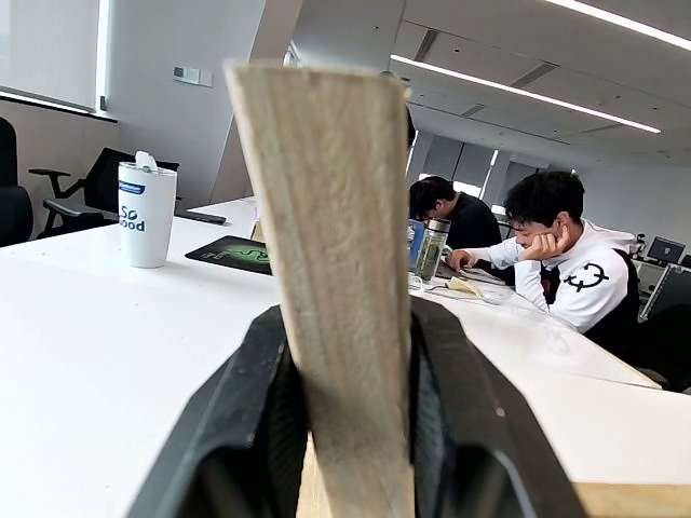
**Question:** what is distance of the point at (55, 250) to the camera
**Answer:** I'd say 0.527 m.

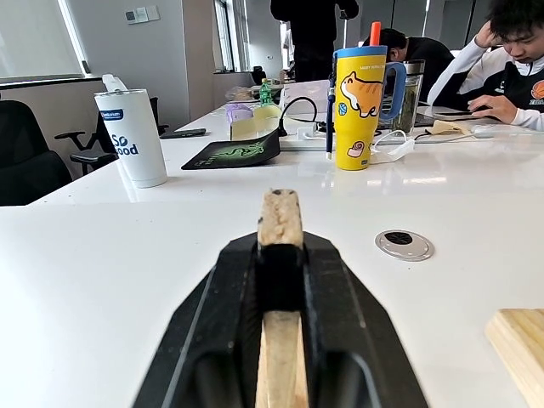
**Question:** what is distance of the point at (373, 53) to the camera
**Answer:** I'd say 0.419 m.

